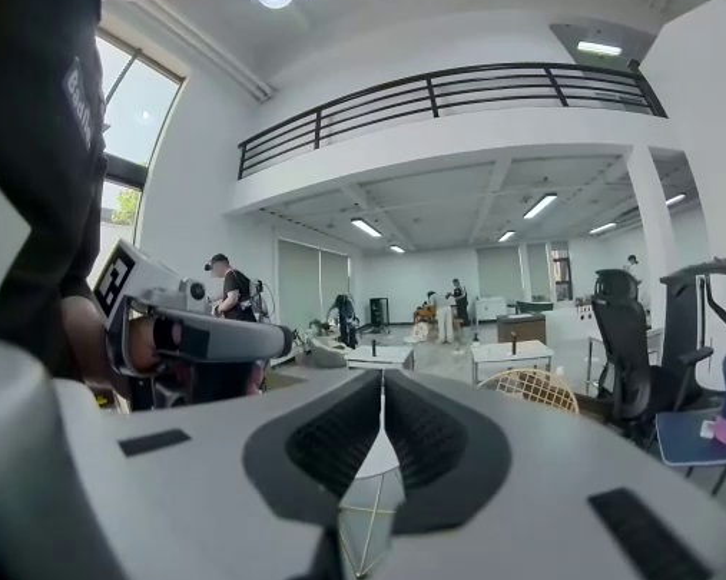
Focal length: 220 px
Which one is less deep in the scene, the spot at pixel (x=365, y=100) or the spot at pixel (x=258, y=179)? the spot at pixel (x=365, y=100)
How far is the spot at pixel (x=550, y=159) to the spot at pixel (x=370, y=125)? 236 centimeters
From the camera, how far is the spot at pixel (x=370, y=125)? 216 centimeters
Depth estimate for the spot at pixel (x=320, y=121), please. 241 centimeters
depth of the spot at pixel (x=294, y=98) 272 centimeters
